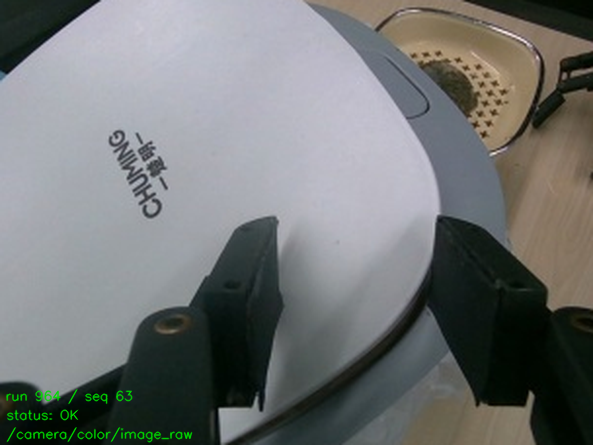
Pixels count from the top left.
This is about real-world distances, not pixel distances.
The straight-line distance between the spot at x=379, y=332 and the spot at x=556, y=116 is 476 mm.
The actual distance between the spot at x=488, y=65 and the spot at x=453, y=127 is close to 251 mm.
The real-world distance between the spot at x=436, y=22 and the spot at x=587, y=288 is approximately 274 mm.
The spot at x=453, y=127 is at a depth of 157 mm.
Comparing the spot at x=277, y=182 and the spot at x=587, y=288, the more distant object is the spot at x=587, y=288.
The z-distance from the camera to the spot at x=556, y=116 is 458 mm.
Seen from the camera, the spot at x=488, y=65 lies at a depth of 360 mm.
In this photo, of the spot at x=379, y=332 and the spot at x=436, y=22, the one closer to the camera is the spot at x=379, y=332.
